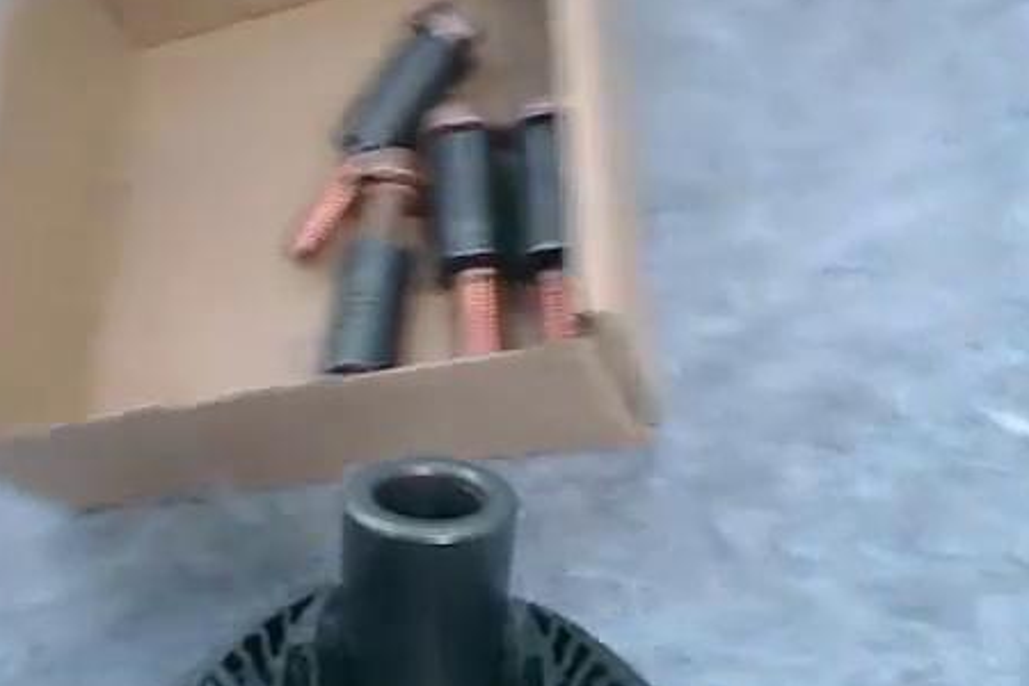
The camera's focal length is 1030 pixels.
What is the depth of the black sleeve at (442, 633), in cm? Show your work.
Physical span: about 1.9 cm
Edge pixels: (336, 629), (509, 637)
Span in pixels = sqrt((509 - 336)^2 + (637 - 629)^2) = 173 px
Depth = focal length * physical span / span in pixels = 1030 * 1.9 / 173 = 11.3 cm
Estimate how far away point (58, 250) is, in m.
0.27
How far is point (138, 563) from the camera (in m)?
0.24
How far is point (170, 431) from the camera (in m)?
0.21
